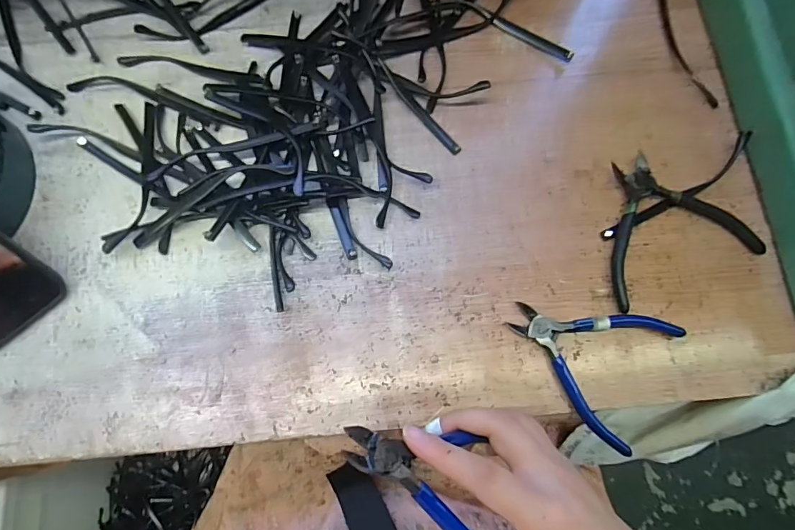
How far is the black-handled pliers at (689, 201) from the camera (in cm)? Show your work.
Edge pixels: (618, 166), (619, 311)
Actual span across the view ~ 11.3 cm
Span in pixels = sqrt((619 - 618)**2 + (311 - 166)**2) = 145 px
Focal length ~ 450 px
Depth = focal length * actual span / span in pixels = 450 * 11.3 / 145 = 35.1 cm
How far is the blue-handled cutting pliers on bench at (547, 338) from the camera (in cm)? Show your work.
Edge pixels: (516, 302), (630, 456)
Actual span across the view ~ 14.1 cm
Span in pixels = sqrt((630 - 516)**2 + (456 - 302)**2) = 192 px
Depth = focal length * actual span / span in pixels = 450 * 14.1 / 192 = 33.0 cm
